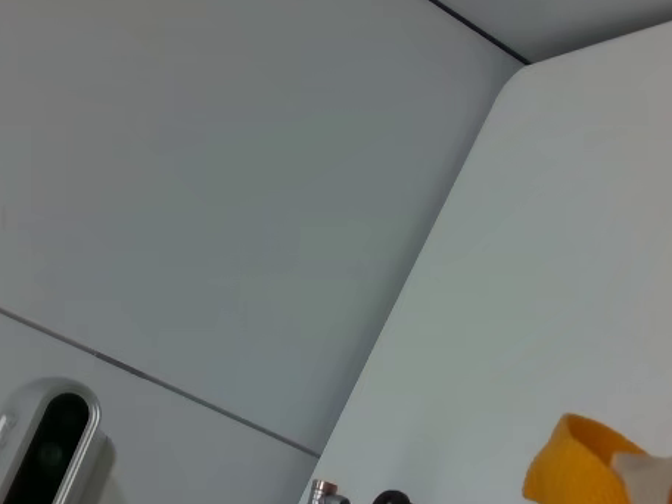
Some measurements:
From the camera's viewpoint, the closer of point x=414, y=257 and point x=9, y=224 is point x=9, y=224.
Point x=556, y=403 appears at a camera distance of 51.8 cm.
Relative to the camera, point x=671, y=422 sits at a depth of 43.4 cm.
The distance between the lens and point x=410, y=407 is 66.9 cm.
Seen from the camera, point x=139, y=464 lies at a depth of 74.3 cm.
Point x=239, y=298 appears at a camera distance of 76.2 cm.
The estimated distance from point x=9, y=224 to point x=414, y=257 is 34.7 cm.
